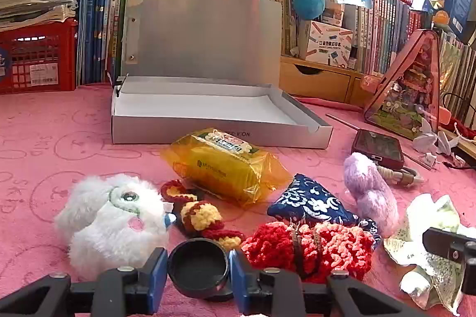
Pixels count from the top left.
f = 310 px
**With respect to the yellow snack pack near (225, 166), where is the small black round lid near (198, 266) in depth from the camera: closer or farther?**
closer

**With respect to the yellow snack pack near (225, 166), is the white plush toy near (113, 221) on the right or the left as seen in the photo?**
left

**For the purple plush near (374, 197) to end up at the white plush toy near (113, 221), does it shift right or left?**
left

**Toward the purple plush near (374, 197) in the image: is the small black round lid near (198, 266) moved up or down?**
up

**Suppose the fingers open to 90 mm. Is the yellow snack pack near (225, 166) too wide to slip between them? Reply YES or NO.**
NO

